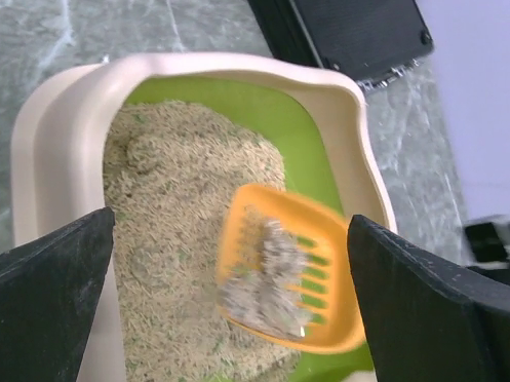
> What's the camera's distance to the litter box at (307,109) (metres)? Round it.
0.39 meters
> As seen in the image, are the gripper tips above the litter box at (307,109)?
No
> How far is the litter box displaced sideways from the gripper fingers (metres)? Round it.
Right by 0.06 meters
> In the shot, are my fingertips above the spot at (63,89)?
No
